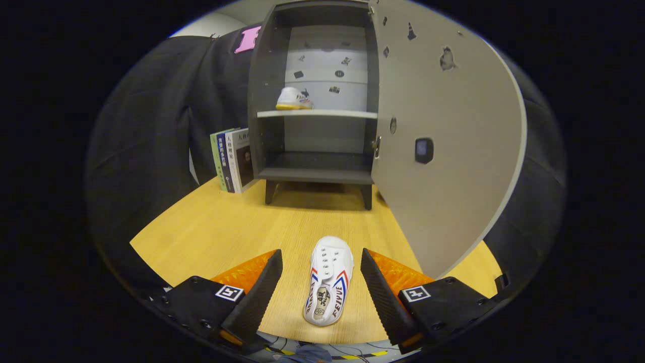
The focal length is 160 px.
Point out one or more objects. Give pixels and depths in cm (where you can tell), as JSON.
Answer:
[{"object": "shoe cabinet", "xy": [312, 101]}, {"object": "wooden table", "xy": [211, 227], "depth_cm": 34.4}]

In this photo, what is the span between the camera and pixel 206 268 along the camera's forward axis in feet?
0.737

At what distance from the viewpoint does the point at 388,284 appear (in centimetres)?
7.9

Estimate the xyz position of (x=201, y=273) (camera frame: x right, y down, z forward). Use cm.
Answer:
(-24.7, 19.2, 21.0)

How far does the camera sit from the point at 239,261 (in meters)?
0.258

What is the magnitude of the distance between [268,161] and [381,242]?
38.6 centimetres

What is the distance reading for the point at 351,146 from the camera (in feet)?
2.012

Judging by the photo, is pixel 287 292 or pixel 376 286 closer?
pixel 376 286

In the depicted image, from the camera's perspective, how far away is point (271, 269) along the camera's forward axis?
0.361 feet

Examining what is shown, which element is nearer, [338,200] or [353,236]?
[353,236]

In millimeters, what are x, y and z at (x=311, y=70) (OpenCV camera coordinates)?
(-63, -536, 496)

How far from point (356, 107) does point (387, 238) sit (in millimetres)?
539

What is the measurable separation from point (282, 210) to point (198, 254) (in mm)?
261

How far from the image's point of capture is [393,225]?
1.253 ft

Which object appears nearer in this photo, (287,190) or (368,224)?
(368,224)

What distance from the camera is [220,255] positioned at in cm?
26.4

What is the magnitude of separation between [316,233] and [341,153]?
36.8cm

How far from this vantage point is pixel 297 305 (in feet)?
0.613
